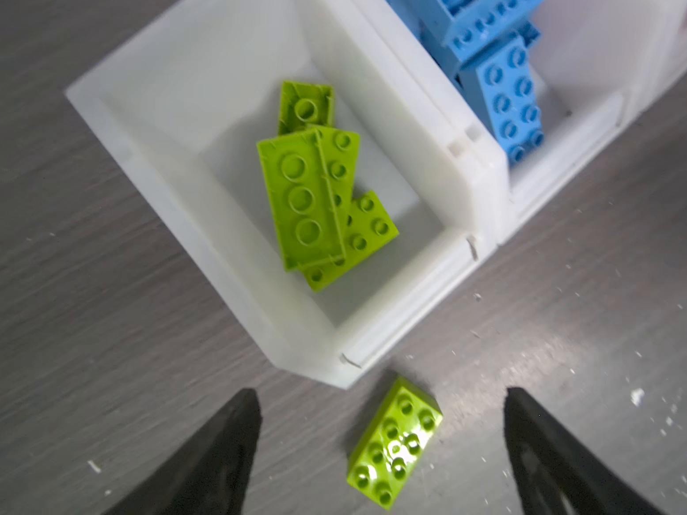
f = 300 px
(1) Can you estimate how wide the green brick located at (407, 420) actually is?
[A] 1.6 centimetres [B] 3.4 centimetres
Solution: B
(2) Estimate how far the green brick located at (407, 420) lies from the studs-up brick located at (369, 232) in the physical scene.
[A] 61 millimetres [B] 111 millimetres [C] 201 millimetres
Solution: B
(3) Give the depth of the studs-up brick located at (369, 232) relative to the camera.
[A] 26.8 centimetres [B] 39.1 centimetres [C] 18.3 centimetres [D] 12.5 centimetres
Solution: C
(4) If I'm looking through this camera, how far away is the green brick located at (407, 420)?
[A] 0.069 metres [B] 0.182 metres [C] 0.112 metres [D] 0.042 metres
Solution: B
